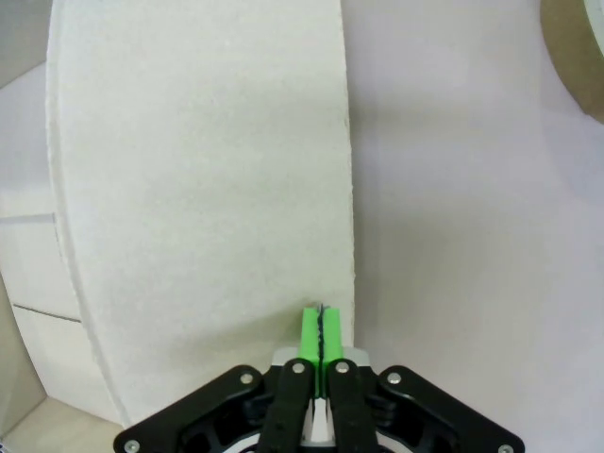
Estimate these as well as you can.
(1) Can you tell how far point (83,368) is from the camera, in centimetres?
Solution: 25.3 cm
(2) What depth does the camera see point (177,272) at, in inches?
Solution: 4.9 in
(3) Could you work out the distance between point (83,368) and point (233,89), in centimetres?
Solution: 29.0 cm
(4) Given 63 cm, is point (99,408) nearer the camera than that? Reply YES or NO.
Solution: YES
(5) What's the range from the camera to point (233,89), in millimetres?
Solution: 119 mm
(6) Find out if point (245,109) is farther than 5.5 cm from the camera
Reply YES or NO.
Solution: YES
